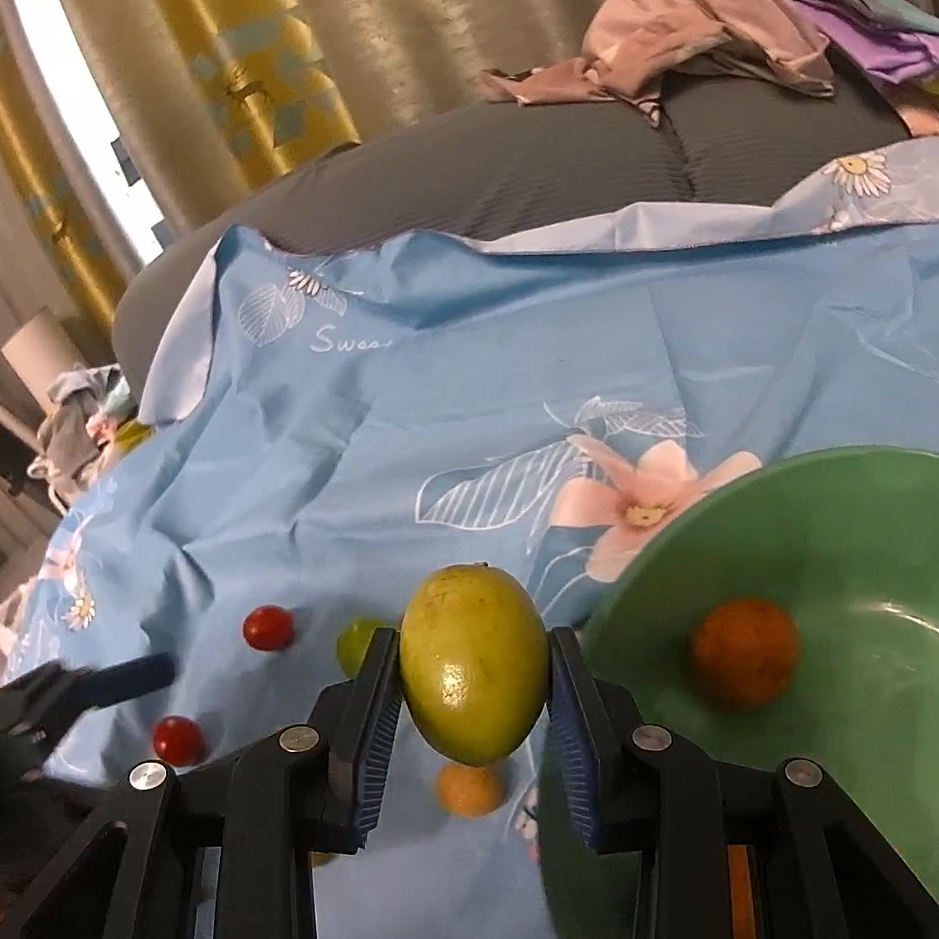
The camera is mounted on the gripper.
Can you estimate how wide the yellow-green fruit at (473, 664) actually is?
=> about 0.032 m
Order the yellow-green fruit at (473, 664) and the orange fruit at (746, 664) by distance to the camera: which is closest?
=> the yellow-green fruit
